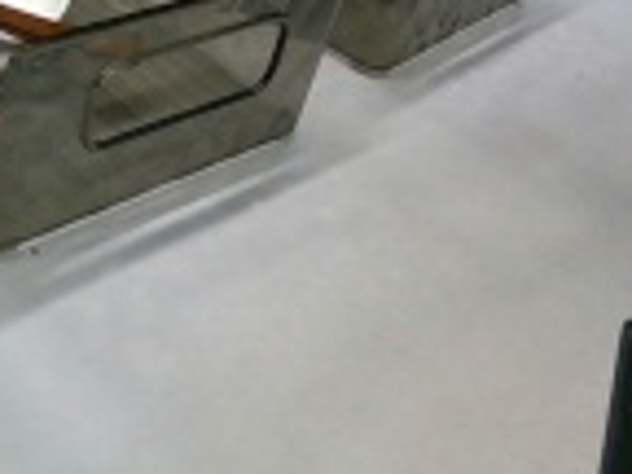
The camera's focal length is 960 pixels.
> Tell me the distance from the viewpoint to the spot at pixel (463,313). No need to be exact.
33 centimeters.
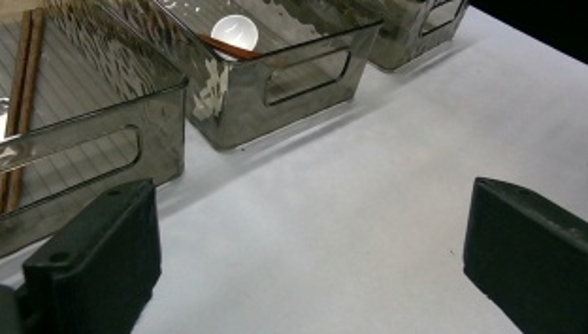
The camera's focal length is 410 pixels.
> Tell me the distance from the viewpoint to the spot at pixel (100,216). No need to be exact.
8 centimeters.
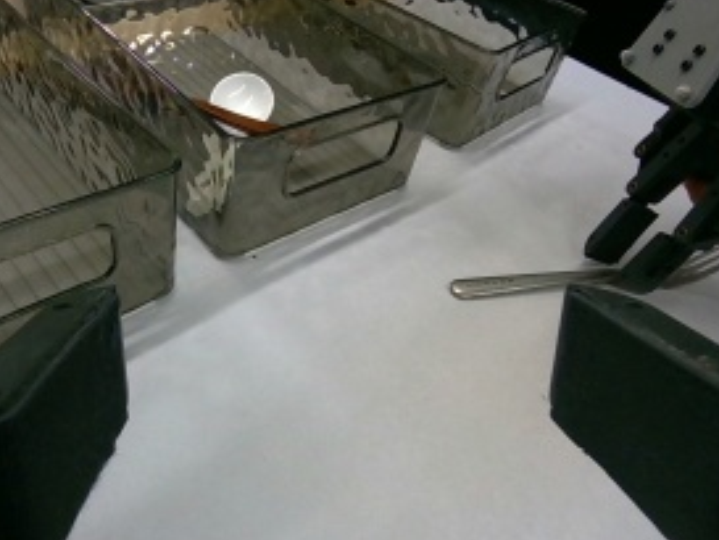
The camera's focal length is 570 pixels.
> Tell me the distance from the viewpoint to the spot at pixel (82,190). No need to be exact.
31 centimeters.
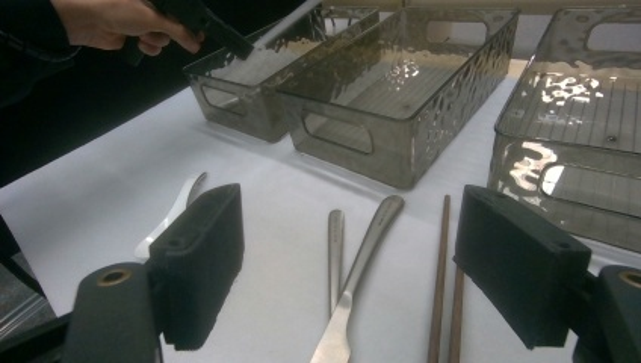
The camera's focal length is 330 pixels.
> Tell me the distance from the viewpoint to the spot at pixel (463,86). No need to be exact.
31 centimeters.
